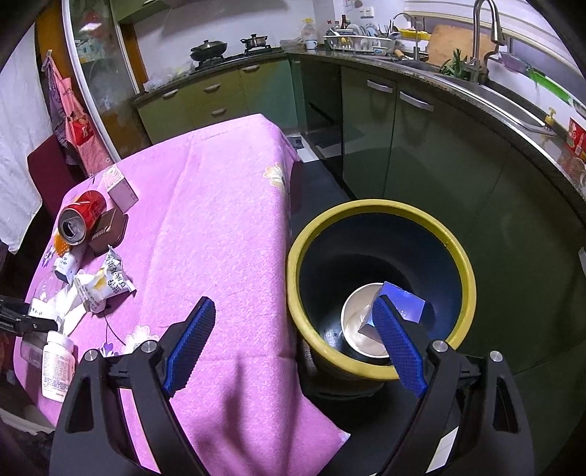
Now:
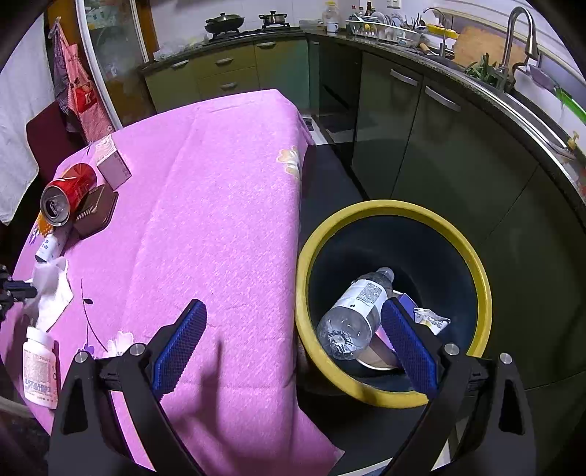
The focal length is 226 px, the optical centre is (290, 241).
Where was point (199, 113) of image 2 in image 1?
[194, 141]
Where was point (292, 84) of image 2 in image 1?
[278, 105]
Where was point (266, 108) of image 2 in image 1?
[252, 132]
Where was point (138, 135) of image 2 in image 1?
[140, 164]
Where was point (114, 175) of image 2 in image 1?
[123, 199]
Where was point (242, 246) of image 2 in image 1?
[238, 246]
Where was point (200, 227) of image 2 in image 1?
[203, 235]
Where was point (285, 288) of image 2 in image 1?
[275, 275]
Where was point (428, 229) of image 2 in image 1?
[406, 221]
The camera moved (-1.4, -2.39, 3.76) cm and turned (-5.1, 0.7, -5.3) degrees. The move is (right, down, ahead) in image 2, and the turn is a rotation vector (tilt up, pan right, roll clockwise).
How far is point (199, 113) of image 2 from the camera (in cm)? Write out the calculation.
Same point in image 1: (194, 141)
Lens distortion: too large to triangulate
Depth by eye ≈ 32.2 cm
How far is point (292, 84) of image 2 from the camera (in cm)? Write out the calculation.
Same point in image 1: (278, 105)
Lens distortion: too large to triangulate
Depth by eye ≈ 147.3 cm
